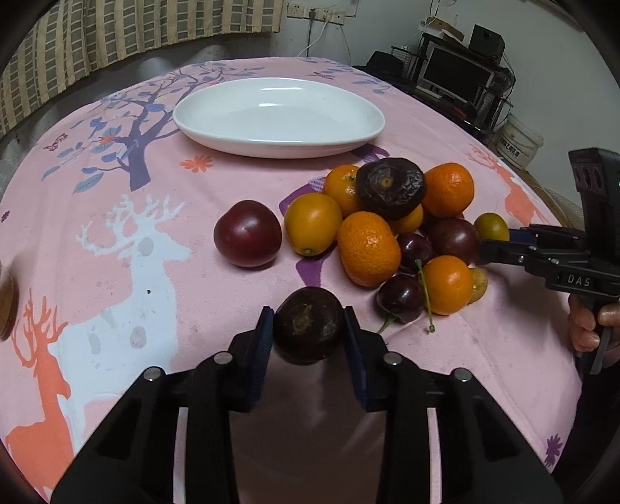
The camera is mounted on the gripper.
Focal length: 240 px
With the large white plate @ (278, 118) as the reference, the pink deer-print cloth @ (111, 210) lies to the left in the picture.
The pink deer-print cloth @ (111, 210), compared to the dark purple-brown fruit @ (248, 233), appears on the left side in the image.
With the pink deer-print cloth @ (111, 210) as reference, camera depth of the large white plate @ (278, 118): farther.
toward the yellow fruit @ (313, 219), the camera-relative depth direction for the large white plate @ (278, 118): closer
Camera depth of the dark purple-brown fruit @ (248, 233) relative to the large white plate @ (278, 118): closer.
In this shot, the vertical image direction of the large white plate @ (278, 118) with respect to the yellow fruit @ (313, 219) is up.
